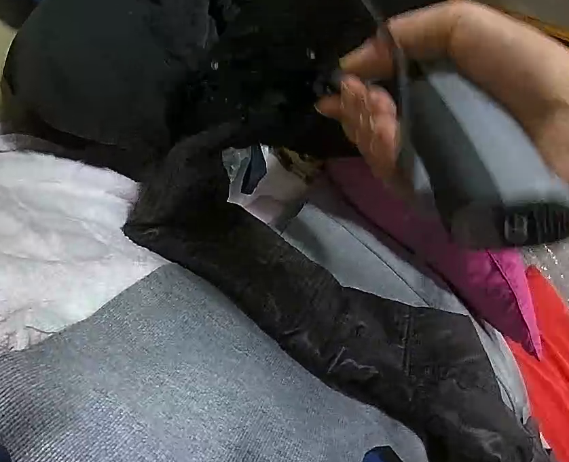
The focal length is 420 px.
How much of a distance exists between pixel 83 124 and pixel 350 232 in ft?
0.970

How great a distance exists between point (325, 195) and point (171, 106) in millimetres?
239

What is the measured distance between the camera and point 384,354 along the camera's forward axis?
0.745ft

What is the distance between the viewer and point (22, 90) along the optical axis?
0.686 ft

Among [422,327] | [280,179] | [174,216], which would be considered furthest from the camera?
[280,179]

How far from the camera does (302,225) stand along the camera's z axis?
0.432 m

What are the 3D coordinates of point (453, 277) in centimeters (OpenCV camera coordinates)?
(20.5, 4.4, 47.3)

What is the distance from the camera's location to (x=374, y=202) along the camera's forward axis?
0.439 meters

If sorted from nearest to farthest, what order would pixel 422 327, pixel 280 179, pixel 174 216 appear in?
pixel 174 216 < pixel 422 327 < pixel 280 179

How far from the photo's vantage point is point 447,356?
265 millimetres

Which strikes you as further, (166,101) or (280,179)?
(280,179)

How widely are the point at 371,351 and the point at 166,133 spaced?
0.179 meters

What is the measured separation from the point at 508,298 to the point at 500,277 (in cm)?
3.3

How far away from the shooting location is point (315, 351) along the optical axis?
0.212m

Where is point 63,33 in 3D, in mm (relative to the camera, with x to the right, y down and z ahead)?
(-115, -123, 199)

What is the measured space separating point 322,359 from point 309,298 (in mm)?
41

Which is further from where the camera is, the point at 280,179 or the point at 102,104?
the point at 280,179

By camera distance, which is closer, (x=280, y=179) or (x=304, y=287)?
(x=304, y=287)

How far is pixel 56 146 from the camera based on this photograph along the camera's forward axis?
233 mm

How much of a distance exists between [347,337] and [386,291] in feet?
0.723

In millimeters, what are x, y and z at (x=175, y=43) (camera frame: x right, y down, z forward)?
(-54, -110, 217)

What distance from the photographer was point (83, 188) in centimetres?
21.8

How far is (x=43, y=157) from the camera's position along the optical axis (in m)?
0.214
